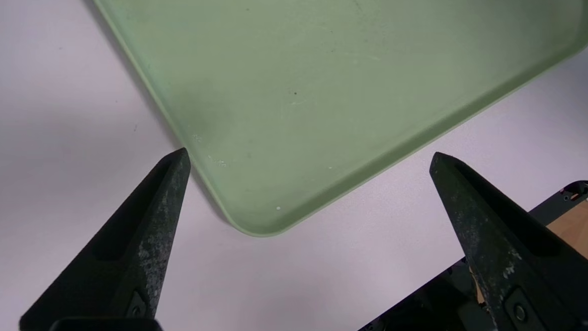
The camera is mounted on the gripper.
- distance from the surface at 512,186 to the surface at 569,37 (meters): 0.151
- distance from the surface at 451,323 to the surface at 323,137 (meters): 0.309
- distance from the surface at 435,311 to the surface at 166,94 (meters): 0.406
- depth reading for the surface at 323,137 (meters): 0.256
